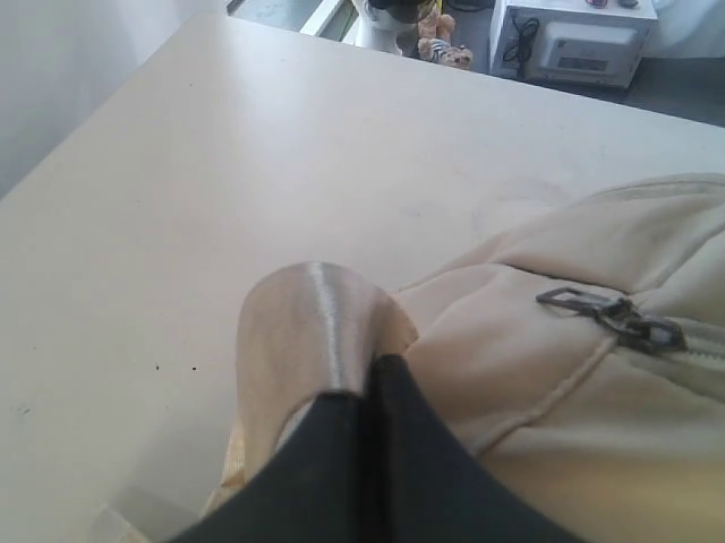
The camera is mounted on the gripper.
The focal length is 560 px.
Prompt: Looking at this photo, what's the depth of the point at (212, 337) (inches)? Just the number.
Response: 14.9

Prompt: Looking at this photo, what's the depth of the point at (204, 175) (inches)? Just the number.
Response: 18.8

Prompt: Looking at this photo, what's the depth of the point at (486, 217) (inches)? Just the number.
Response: 17.5

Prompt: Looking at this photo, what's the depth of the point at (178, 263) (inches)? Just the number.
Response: 16.5

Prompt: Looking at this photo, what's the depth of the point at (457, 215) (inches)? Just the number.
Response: 17.5

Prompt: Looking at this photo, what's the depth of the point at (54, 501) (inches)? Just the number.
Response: 12.2

